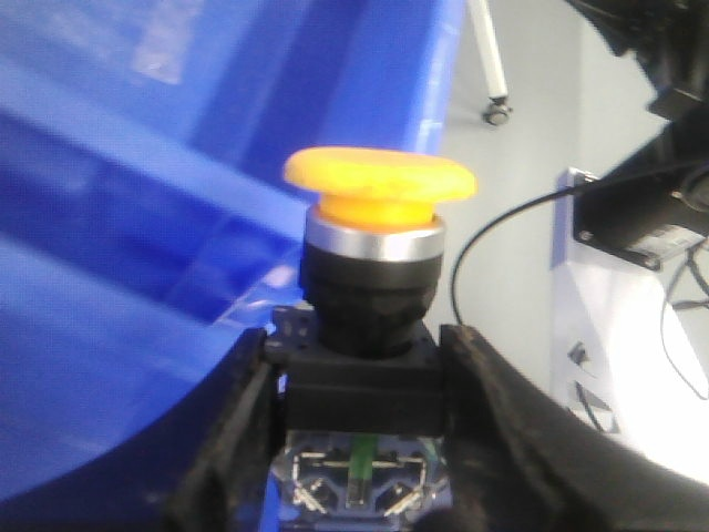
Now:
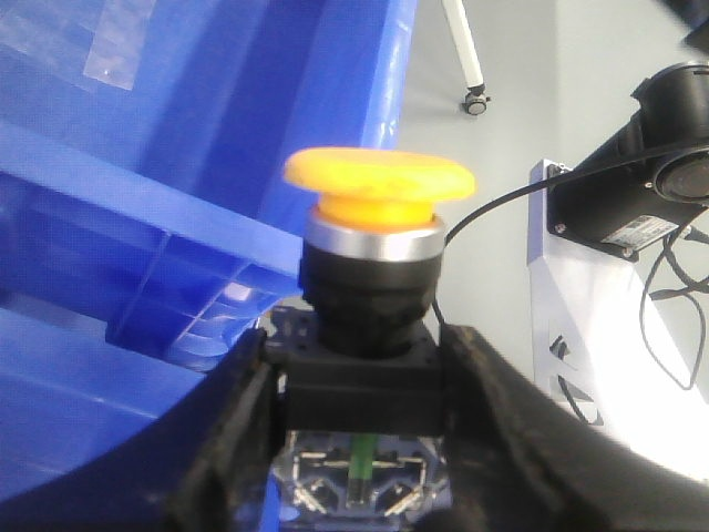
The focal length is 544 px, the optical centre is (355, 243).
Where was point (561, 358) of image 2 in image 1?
[579, 365]
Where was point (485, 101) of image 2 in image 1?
[507, 112]
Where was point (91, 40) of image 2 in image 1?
[141, 36]
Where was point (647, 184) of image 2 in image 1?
[675, 194]
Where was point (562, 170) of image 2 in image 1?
[588, 178]
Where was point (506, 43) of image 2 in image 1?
[532, 55]
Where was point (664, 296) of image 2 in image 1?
[685, 306]
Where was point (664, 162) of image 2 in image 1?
[692, 172]
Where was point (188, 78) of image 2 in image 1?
[230, 75]
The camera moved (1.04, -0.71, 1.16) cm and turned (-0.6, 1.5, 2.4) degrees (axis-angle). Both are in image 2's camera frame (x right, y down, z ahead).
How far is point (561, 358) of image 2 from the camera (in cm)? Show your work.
Match in image 1: (579, 365)
Lens distortion: small
Corrected for the turn = (579, 365) rotated by (0.6, -1.5, -2.4) degrees = (567, 349)
Disparity in y = 349 − 358 = -9 px, too small to triangulate
Estimated depth ≈ 50.9 cm
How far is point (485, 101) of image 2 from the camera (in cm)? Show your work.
Match in image 1: (507, 112)
Lens distortion: small
Corrected for the turn = (507, 112) rotated by (0.6, -1.5, -2.4) degrees = (486, 101)
Disparity in x = 486 − 485 = 1 px, too small to triangulate
Estimated depth ≈ 146.6 cm
